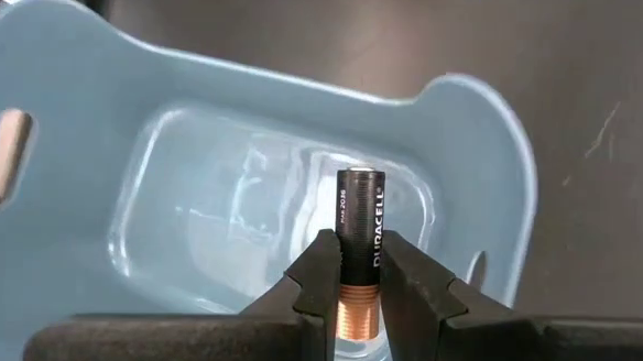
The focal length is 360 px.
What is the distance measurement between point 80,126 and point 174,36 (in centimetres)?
12.5

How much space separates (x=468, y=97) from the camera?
0.149 meters

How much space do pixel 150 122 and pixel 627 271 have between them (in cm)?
36.8

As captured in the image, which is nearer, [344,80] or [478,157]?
[478,157]

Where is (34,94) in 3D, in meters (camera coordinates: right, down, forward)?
(-0.182, -0.055, 0.227)

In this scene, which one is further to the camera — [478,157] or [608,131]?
[608,131]

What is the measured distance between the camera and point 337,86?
290 millimetres

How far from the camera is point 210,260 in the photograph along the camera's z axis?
0.936 feet

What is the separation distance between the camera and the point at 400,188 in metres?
0.257

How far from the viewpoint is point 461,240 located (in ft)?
0.671

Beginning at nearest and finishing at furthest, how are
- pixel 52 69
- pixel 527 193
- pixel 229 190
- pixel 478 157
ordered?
pixel 527 193
pixel 478 157
pixel 52 69
pixel 229 190

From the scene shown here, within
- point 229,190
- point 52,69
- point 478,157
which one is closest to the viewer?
point 478,157

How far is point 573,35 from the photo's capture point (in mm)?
256

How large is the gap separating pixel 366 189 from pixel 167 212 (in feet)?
0.801

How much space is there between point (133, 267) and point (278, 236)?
5.05 inches

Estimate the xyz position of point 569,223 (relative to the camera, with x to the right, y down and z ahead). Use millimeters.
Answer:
(169, 30, 237)

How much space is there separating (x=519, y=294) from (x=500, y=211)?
121 mm

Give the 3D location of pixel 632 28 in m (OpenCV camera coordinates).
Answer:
(0.218, -0.107, 0.248)

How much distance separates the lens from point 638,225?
0.226 metres

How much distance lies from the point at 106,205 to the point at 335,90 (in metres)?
0.220

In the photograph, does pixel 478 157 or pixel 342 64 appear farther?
pixel 342 64

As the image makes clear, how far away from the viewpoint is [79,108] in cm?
25.3

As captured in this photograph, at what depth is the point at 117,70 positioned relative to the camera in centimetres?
25.4
